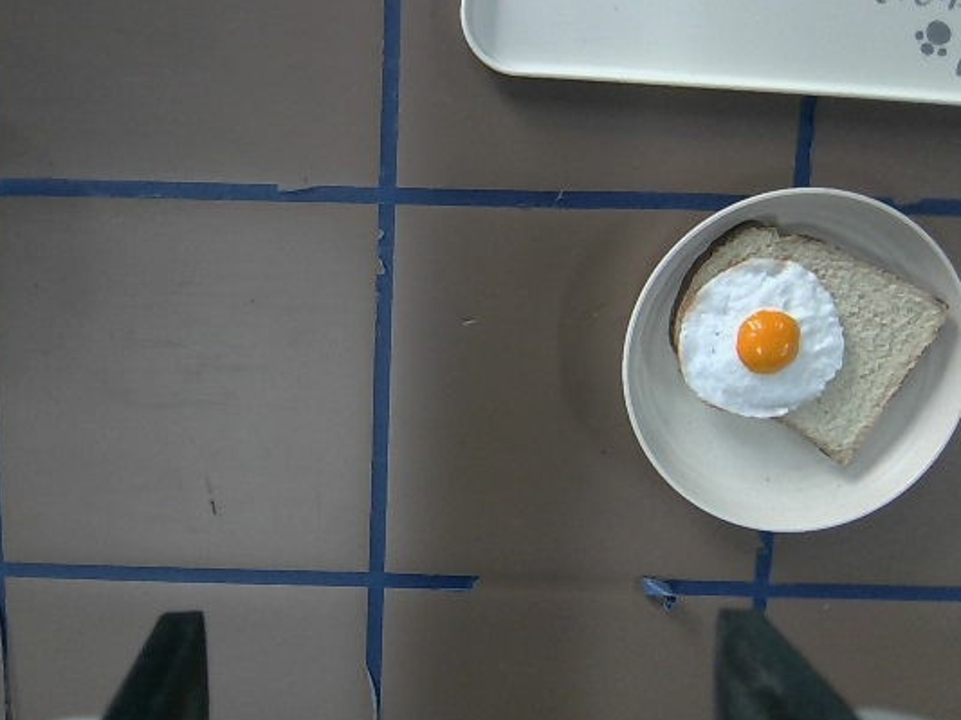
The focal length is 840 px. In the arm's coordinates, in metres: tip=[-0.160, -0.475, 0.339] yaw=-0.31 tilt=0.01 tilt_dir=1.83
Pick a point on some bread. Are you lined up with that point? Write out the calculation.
Bread: pixel (891, 318)
Going straight down, the gripper lands at: (418, 368)
Offset right in the image ≈ 0.269 m
Offset up in the image ≈ 0.028 m
Image right, in the arm's axes = (cos(yaw), sin(yaw)) = (cos(-0.31), sin(-0.31)) = (0.952, -0.305)
Image up, in the arm's axes = (-sin(yaw), cos(yaw)) = (0.305, 0.952)
Move = offset right × image right + offset up × image up = 0.269 × (0.952, -0.305) + 0.028 × (0.305, 0.952) = (0.265, -0.055) m
Goal = tip + move = (-0.160, -0.475) + (0.265, -0.055) = (0.105, -0.530) m
Distance to move = √(0.265² + (-0.055)²) = 0.271 m
Lined up (within 0.02 m)? 0.271 ≥ 0.02, so no
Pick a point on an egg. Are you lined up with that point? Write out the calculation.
Egg: pixel (763, 338)
Going straight down, the gripper lands at: (418, 368)
Offset right in the image ≈ 0.191 m
Offset up in the image ≈ 0.019 m
Image right, in the arm's axes = (cos(yaw), sin(yaw)) = (cos(-0.31), sin(-0.31)) = (0.952, -0.305)
Image up, in the arm's axes = (-sin(yaw), cos(yaw)) = (0.305, 0.952)
Move = offset right × image right + offset up × image up = 0.191 × (0.952, -0.305) + 0.019 × (0.305, 0.952) = (0.188, -0.040) m
Goal = tip + move = (-0.160, -0.475) + (0.188, -0.040) = (0.028, -0.515) m
Distance to move = √(0.188² + (-0.040)²) = 0.192 m
Lined up (within 0.02 m)? 0.192 ≥ 0.02, so no
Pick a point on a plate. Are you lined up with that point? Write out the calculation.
Plate: pixel (750, 471)
Going straight down, the gripper lands at: (418, 368)
Offset right in the image ≈ 0.201 m
Offset up in the image ≈ -0.066 m
Image right, in the arm's axes = (cos(yaw), sin(yaw)) = (cos(-0.31), sin(-0.31)) = (0.952, -0.305)
Image up, in the arm's axes = (-sin(yaw), cos(yaw)) = (0.305, 0.952)
Move = offset right × image right + offset up × image up = 0.201 × (0.952, -0.305) + (-0.066) × (0.305, 0.952) = (0.171, -0.124) m
Goal = tip + move = (-0.160, -0.475) + (0.171, -0.124) = (0.011, -0.599) m
Distance to move = √(0.171² + (-0.124)²) = 0.211 m
Lined up (within 0.02 m)? 0.211 ≥ 0.02, so no
